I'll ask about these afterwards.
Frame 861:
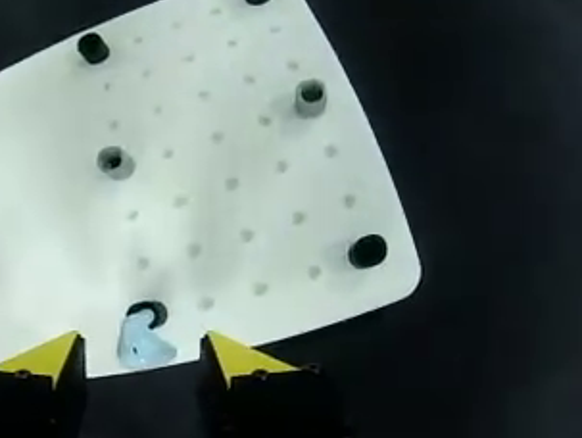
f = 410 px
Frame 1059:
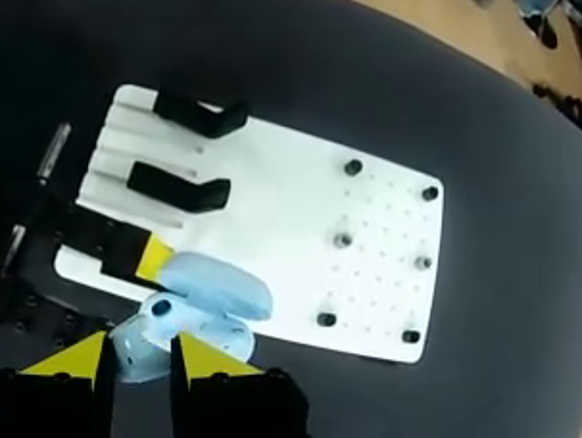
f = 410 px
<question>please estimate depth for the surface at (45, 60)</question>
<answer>Approximately 28 cm</answer>
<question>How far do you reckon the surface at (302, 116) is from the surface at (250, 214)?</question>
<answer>Approximately 10 cm</answer>
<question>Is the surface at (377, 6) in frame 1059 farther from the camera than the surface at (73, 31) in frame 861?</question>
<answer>Yep</answer>
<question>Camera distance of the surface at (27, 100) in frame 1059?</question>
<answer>Approximately 27 cm</answer>
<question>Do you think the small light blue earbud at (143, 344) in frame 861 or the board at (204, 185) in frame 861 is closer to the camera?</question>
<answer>The small light blue earbud</answer>
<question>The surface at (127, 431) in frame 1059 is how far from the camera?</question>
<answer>Approximately 24 cm</answer>
